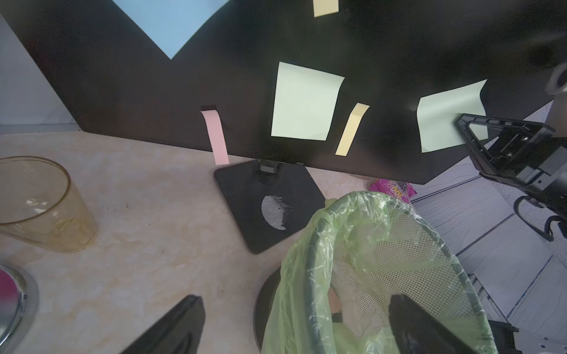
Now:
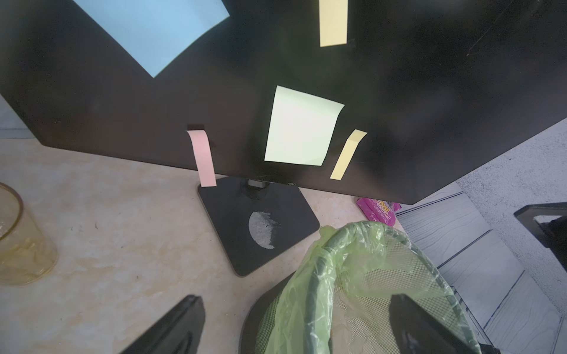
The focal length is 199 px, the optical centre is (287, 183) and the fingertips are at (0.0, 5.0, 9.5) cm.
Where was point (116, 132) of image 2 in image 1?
[141, 115]
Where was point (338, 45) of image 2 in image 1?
[332, 15]
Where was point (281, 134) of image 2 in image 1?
[285, 109]
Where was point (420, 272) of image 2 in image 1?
[425, 243]
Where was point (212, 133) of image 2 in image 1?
[224, 115]
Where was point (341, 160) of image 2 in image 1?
[346, 135]
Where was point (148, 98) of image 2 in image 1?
[167, 81]
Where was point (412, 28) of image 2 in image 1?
out of view
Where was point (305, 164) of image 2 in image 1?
[309, 139]
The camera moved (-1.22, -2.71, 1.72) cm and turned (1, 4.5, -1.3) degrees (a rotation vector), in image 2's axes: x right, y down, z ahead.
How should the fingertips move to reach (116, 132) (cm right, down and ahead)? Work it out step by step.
In image 1: (141, 115)
Lens distortion: small, but non-square pixels can throw off triangulation
Depth by eye ≈ 21.0 cm
Right of the camera ≈ -18.2 cm
Down from the camera ≈ -5.1 cm
Offset = (right, down, depth) - fingertips = (-18.2, -5.1, 21.0) - (0.0, 5.0, 9.5) = (-18.2, -10.1, 11.5) cm
Between the fingers? no
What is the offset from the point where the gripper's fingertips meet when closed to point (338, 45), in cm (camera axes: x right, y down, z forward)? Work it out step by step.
In image 1: (332, 15)
Lens distortion: small, but non-square pixels can throw off triangulation
Depth by eye ≈ 16.1 cm
Right of the camera ≈ 4.1 cm
Down from the camera ≈ -10.5 cm
Offset = (right, down, depth) - fingertips = (4.1, -10.5, 16.1) - (0.0, 5.0, 9.5) = (4.1, -15.5, 6.6) cm
Between the fingers? no
